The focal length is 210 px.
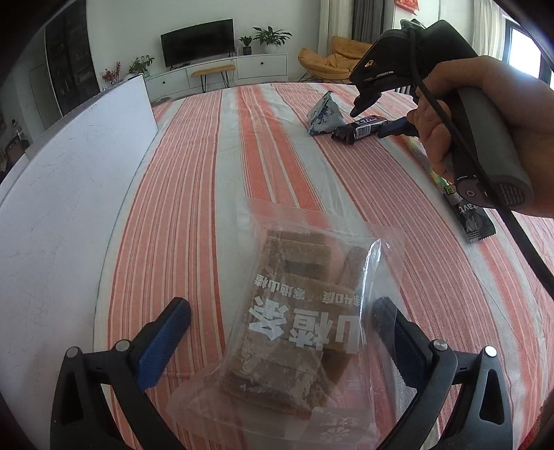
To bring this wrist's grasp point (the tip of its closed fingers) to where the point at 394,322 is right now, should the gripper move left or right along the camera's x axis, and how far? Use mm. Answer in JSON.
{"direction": "right", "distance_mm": 53}

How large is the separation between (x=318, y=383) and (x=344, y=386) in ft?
0.04

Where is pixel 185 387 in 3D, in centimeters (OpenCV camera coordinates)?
(-5.1, 8.0, 8.5)

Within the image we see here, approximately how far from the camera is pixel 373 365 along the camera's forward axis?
0.09 meters

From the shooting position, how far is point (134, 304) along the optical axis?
0.11m

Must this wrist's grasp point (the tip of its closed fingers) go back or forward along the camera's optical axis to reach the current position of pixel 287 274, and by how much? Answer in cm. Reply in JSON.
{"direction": "back", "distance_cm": 3.1}

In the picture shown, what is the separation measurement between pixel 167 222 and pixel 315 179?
12.6 cm

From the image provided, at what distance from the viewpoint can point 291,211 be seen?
0.15m

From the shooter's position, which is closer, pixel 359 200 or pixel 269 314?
pixel 269 314

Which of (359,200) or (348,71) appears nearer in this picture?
(359,200)

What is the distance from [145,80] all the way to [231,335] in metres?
2.88

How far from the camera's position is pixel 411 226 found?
0.14 meters

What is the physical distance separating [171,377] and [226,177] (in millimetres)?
159

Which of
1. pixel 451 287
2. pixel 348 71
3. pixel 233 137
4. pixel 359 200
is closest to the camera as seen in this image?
pixel 451 287

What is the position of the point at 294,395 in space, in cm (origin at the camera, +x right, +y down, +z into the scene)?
(0.6, 6.3, 6.8)

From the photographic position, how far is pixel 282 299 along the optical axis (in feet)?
0.29

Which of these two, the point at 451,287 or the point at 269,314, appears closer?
the point at 269,314

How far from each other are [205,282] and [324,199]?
0.10 meters

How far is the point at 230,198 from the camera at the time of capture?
16.3cm

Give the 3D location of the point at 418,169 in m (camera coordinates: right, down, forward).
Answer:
(0.153, -0.076, 0.192)

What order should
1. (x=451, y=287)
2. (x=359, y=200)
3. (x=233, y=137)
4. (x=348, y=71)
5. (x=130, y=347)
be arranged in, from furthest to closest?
(x=348, y=71), (x=233, y=137), (x=359, y=200), (x=451, y=287), (x=130, y=347)

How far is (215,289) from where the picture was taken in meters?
0.12

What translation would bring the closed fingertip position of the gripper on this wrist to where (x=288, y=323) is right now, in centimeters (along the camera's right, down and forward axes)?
(0.4, 0.1, -4.8)

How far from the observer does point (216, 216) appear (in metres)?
0.15

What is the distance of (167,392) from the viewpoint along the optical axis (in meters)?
0.08

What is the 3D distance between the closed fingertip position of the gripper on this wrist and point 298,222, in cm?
5.0

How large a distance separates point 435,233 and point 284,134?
0.19 m
